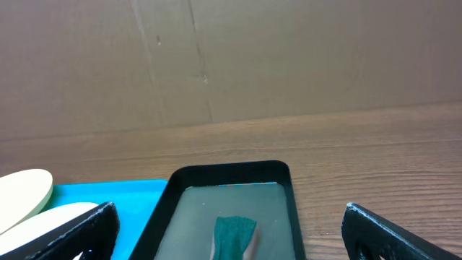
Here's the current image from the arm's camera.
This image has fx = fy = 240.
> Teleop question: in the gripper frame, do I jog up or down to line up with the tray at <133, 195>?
down
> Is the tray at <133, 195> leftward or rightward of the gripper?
left
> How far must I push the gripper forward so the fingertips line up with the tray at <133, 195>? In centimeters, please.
approximately 25.4 cm
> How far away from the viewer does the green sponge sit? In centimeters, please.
approximately 27.6 cm
